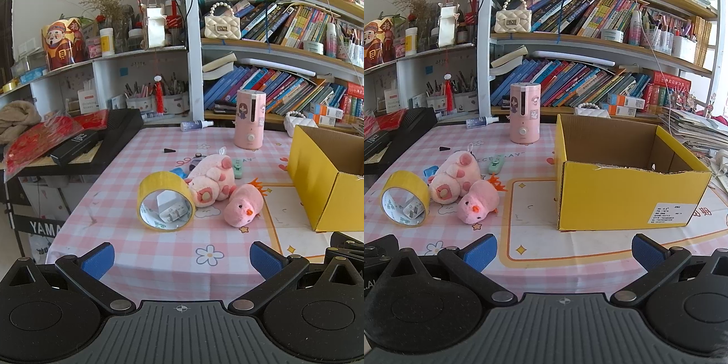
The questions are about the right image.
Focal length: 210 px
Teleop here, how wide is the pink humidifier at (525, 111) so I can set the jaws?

3.2 inches

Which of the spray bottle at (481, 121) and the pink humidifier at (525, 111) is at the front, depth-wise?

the pink humidifier

